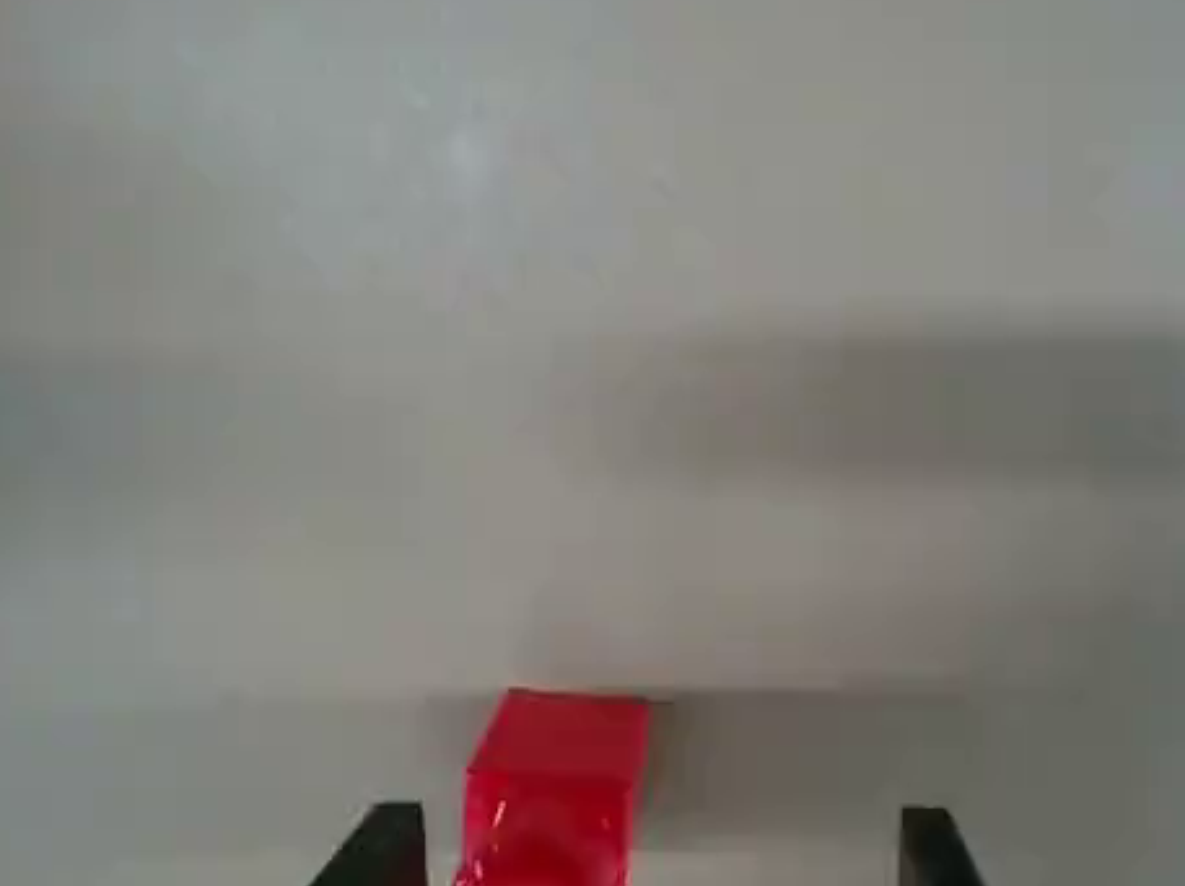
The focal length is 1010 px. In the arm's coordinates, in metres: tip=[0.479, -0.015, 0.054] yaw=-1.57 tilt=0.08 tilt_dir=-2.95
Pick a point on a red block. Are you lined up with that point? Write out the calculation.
Red block: pixel (551, 861)
Going straight down, the gripper lands at: (681, 694)
Offset right in the picture ~ -0.020 m
Offset up in the picture ~ -0.010 m
Picture right, in the arm's axes = (cos(yaw), sin(yaw)) = (cos(-1.57), sin(-1.57)) = (0.001, -1.000)
Picture up, in the arm's axes = (-sin(yaw), cos(yaw)) = (1.000, 0.001)
Move = offset right * picture right + offset up * picture up = -0.020 * (0.001, -1.000) + (-0.010) * (1.000, 0.001) = (-0.010, 0.020) m
Goal = tip + move = (0.479, -0.015) + (-0.010, 0.020) = (0.469, 0.005) m
Distance to move = sqrt((-0.010)**2 + 0.020**2) = 0.022 m
Lined up (within 0.02 m)? 0.022 >= 0.02, so no
